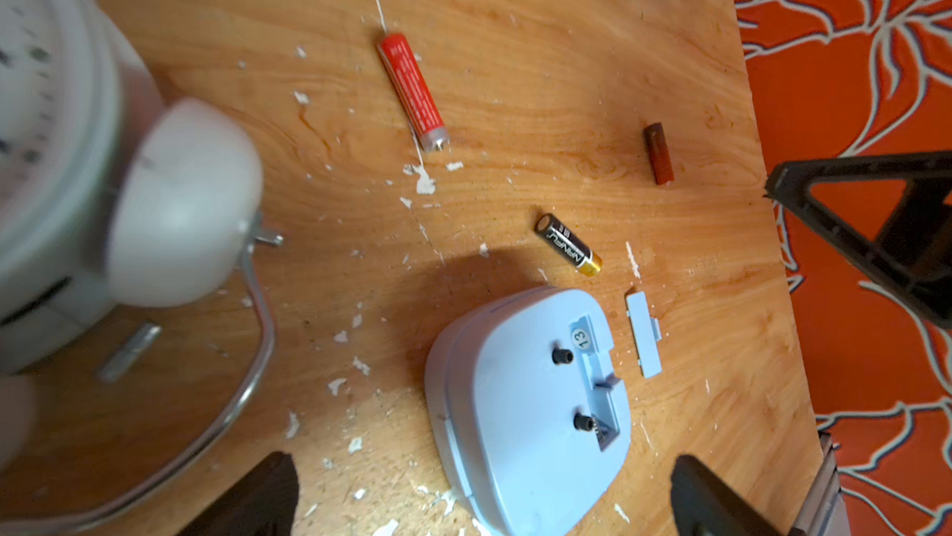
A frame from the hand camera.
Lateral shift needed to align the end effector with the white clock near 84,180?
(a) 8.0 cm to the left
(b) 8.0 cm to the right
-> a
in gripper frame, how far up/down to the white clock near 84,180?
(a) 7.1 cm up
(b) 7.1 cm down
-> a
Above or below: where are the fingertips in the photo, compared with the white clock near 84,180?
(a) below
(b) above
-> a
